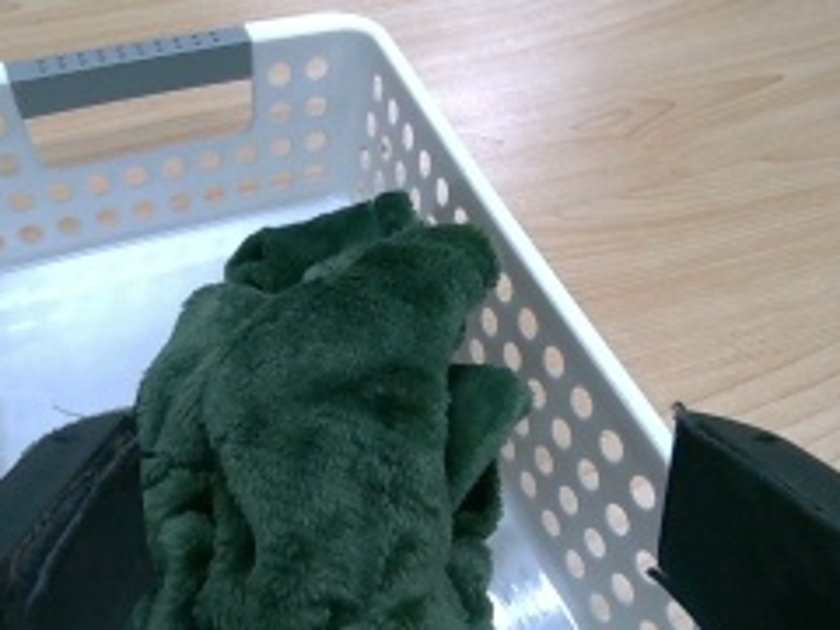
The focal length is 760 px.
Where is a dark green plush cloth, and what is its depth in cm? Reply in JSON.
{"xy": [323, 435], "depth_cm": 15.0}
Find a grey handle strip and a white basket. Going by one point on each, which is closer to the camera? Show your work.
Grey handle strip: pixel (96, 75), depth: about 24.4 cm
White basket: pixel (33, 264), depth: about 28.9 cm
Depths: 24.4 < 28.9
Answer: grey handle strip
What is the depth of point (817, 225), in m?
0.331
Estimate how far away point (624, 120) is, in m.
0.362
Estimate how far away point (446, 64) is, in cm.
37.8
